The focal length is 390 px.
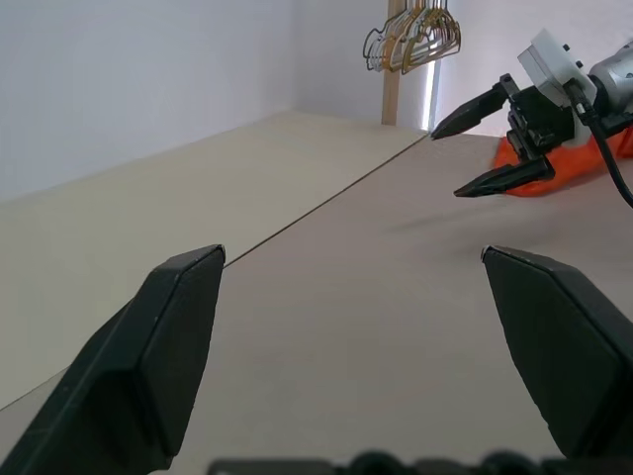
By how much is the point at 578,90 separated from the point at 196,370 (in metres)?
0.342

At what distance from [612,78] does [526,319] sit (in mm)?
327

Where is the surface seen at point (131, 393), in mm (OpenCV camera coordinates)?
(-29, 24, 61)

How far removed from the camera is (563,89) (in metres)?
0.302

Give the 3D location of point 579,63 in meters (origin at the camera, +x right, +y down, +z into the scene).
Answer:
(0.206, -0.137, 0.299)

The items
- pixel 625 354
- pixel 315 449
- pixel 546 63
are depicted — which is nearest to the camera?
pixel 625 354

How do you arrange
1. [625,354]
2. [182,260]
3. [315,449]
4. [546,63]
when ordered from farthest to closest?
[546,63]
[315,449]
[182,260]
[625,354]

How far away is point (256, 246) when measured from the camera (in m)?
0.444

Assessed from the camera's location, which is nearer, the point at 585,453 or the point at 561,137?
the point at 585,453

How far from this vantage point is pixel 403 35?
728 mm

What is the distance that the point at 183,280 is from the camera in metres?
0.075

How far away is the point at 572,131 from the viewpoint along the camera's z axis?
328mm

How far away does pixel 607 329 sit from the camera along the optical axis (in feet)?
0.208

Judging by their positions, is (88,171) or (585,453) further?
(88,171)

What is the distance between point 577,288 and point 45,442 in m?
0.089

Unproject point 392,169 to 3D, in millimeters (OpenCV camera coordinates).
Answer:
(128, -115, 649)

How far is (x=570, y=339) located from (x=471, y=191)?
33.9cm

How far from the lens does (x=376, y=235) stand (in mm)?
455

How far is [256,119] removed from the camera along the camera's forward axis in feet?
2.949

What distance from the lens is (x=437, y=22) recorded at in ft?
2.642

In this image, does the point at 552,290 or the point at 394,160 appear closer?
the point at 552,290

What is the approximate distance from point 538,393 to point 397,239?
0.365 m

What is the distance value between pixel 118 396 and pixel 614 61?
0.410m
